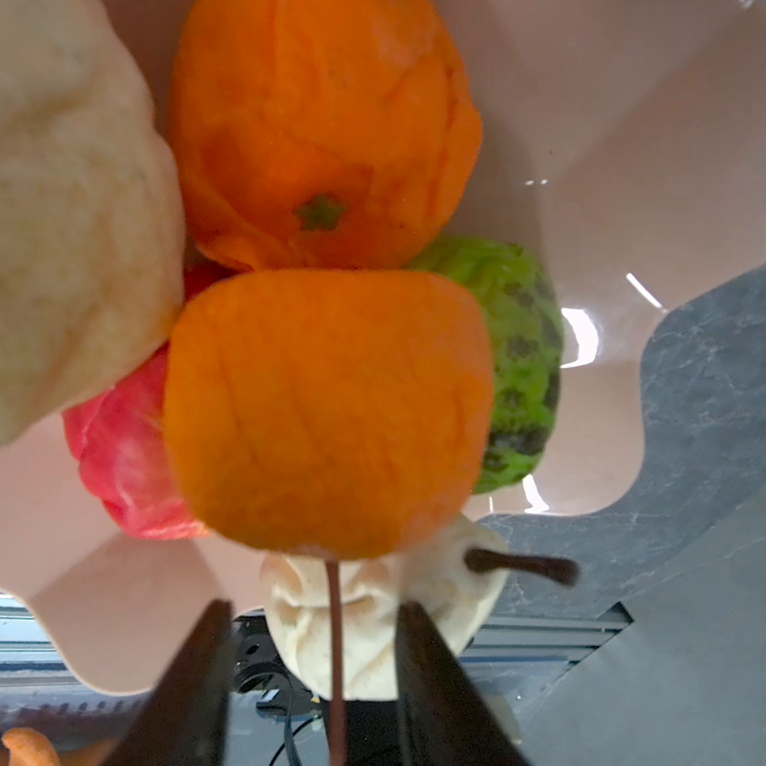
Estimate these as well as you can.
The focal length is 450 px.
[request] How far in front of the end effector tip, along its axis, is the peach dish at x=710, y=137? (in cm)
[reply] about 5.4 cm
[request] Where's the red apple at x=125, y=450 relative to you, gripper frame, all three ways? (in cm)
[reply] 3.8 cm to the left, 3.2 cm up and 1.3 cm forward
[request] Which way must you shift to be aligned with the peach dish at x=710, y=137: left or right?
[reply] right
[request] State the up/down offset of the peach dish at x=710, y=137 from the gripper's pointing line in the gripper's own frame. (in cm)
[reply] 8.5 cm up
